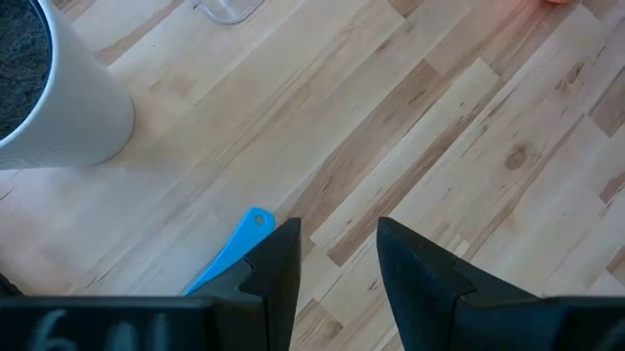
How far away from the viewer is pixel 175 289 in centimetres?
30.8

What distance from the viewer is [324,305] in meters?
0.320

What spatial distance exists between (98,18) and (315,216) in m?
0.302

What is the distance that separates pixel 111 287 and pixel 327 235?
215mm

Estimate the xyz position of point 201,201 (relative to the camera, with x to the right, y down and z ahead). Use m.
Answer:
(-0.113, 0.023, 0.317)

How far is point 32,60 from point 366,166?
27.7cm

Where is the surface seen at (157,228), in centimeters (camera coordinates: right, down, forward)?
(-15.5, 5.0, 31.1)

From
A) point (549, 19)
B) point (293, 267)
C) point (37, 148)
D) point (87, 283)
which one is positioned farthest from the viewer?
point (549, 19)

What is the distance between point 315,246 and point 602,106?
373mm

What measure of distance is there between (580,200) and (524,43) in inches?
7.56

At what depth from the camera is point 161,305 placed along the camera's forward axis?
0.035m

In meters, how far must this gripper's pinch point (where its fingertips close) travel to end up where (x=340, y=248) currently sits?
0.223

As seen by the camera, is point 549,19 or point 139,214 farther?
point 549,19

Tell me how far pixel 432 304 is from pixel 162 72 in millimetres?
341

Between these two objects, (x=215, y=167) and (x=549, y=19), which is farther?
(x=549, y=19)

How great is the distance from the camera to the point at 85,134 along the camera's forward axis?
0.775ft

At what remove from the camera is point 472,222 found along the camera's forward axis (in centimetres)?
34.1

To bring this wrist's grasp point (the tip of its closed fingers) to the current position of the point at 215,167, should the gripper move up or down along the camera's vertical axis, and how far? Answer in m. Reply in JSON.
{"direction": "up", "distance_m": 0.030}

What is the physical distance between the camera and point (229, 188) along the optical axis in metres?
0.320

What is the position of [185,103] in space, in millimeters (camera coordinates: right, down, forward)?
(-133, -76, 322)

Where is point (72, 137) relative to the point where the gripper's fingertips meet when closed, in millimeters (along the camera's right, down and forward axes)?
(-183, -48, 114)

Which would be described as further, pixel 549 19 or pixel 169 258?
pixel 549 19

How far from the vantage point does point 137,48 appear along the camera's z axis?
1.056ft

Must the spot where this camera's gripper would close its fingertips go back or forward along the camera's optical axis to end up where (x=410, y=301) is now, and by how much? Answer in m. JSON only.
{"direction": "back", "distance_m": 0.030}

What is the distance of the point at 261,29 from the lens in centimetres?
33.6

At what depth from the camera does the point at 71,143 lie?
22.8 cm

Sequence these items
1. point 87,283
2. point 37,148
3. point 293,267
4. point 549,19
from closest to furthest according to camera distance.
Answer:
1. point 293,267
2. point 37,148
3. point 87,283
4. point 549,19
